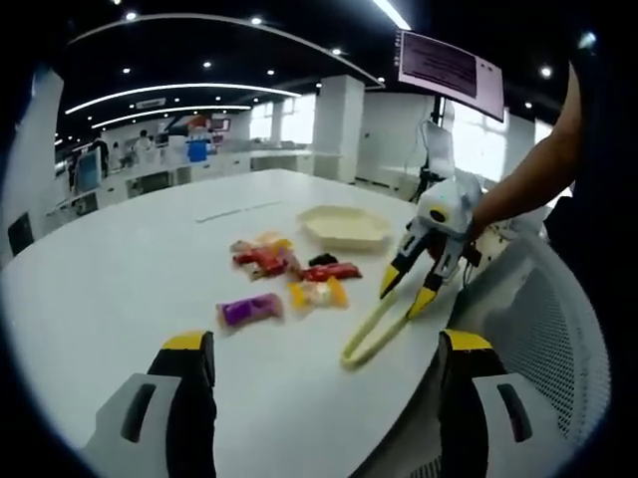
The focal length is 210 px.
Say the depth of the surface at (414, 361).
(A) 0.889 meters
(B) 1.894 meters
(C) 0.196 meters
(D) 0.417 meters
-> (C) 0.196 meters
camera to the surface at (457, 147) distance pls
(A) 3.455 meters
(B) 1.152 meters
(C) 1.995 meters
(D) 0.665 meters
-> (A) 3.455 meters
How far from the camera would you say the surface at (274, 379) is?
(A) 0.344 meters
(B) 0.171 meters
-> (B) 0.171 meters
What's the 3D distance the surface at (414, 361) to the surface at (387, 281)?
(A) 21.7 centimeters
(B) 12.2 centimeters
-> (B) 12.2 centimeters
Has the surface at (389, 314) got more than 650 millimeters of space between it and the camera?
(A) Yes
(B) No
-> (B) No
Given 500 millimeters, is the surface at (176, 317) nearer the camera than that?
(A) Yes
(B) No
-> (A) Yes
